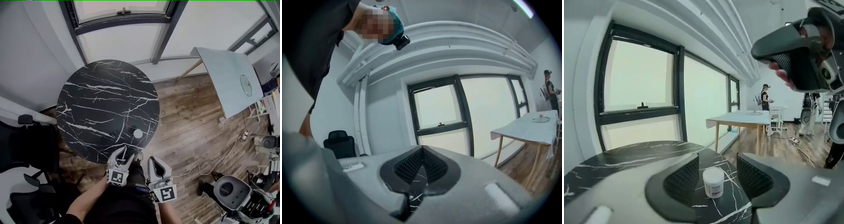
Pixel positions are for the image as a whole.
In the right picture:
Along the camera's viewing axis, the container seen at (x=713, y=182) is 0.2 m out.
Relative to the camera, the spot at (x=785, y=145) sits at a depth of 1.4 m.
From where the picture was taken, the spot at (x=791, y=110) is about 2.5 m away.
Straight-line distance, the container seen at (x=713, y=182) to the spot at (x=705, y=59): 1.8 m.
